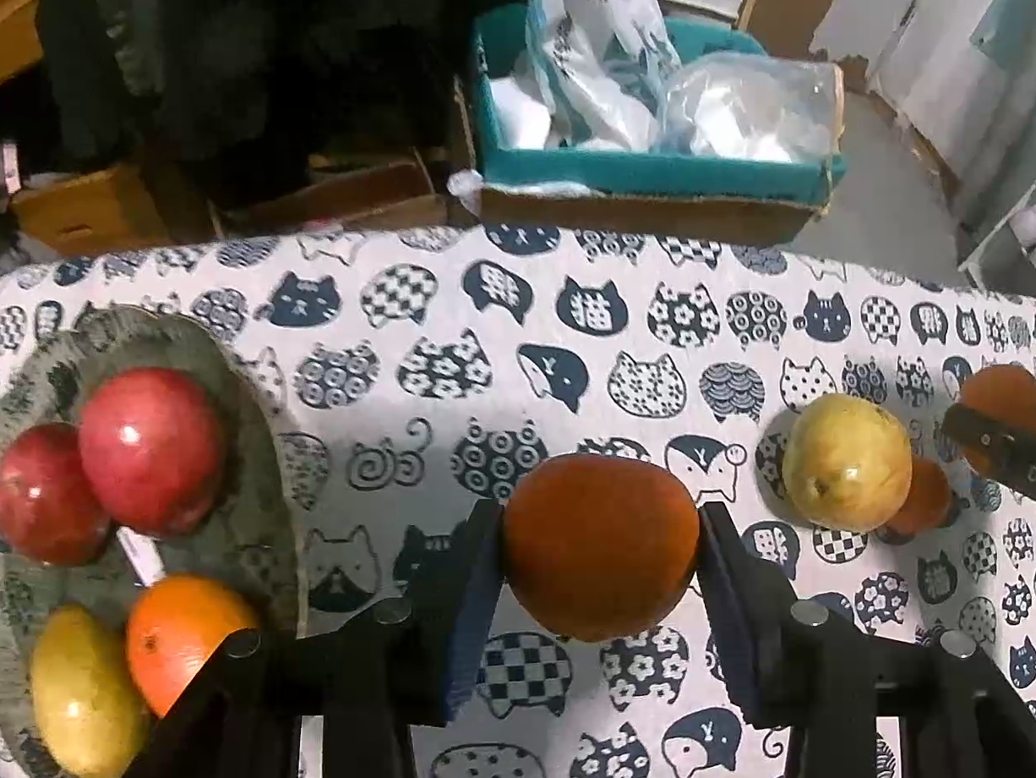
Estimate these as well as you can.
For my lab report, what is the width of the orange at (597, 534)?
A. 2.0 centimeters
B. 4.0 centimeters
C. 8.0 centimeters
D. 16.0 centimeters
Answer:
B
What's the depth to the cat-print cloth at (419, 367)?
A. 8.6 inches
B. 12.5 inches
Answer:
A
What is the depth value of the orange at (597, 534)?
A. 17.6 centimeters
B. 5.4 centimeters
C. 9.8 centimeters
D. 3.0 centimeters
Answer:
C
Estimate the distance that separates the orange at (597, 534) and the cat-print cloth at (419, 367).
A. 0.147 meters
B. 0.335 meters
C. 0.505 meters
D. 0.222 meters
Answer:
A
